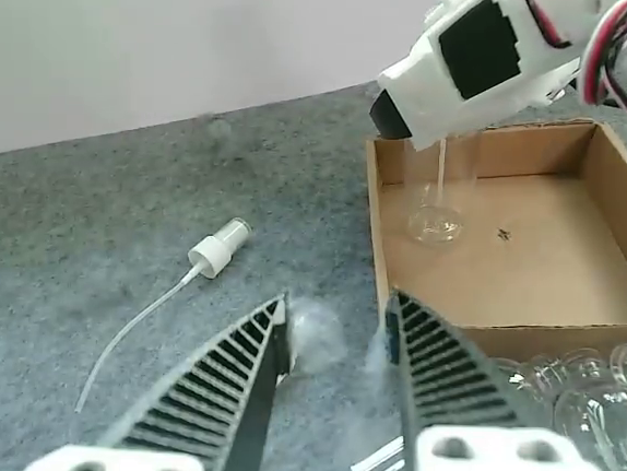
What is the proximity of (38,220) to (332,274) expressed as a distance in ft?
0.766

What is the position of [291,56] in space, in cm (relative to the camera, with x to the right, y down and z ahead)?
(-2.0, -15.6, 43.0)

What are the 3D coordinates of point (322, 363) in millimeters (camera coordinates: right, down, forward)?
(5, 69, 268)

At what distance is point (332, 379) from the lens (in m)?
0.260

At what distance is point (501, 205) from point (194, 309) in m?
0.212

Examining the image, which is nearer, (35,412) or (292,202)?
(35,412)

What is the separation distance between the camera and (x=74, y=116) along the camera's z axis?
1.437ft

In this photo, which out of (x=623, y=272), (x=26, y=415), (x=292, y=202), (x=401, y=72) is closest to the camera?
(x=401, y=72)

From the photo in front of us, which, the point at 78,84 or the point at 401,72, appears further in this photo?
the point at 78,84

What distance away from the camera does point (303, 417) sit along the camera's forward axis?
0.248 m

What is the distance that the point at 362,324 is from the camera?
0.925ft

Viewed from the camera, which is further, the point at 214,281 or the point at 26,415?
the point at 214,281

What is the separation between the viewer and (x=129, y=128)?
1.487 feet

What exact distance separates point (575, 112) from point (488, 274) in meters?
0.193

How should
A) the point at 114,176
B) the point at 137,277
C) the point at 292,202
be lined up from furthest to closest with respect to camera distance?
the point at 114,176, the point at 292,202, the point at 137,277

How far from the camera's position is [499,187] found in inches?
13.61

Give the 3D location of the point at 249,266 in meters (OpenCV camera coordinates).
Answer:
(-0.042, 0.020, 0.322)

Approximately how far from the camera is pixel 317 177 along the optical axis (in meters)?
0.377

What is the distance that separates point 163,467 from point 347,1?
1.325 ft

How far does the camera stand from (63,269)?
0.337 m

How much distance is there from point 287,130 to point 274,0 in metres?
0.102

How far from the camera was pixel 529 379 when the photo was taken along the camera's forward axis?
0.755 feet
